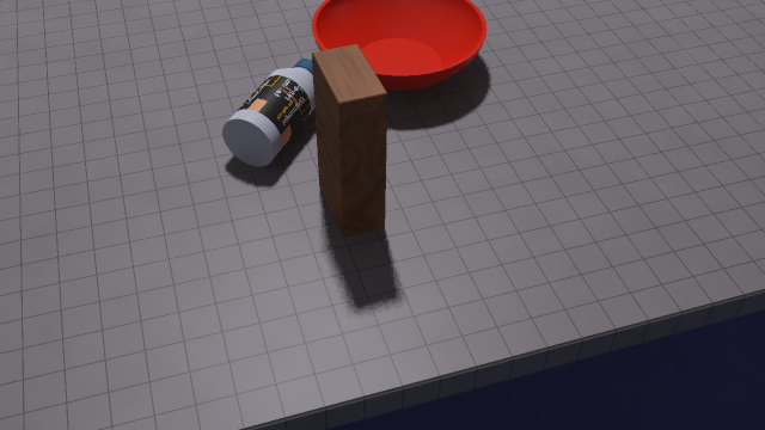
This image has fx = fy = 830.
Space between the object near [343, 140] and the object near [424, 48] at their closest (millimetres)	91
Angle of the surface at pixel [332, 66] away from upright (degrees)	90
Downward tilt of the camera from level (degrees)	45
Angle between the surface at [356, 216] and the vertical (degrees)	0
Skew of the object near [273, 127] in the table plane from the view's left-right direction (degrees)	66
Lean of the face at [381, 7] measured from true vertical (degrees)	41
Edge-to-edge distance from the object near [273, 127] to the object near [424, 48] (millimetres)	12
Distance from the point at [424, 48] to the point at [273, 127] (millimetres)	236
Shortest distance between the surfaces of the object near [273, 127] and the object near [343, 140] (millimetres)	43
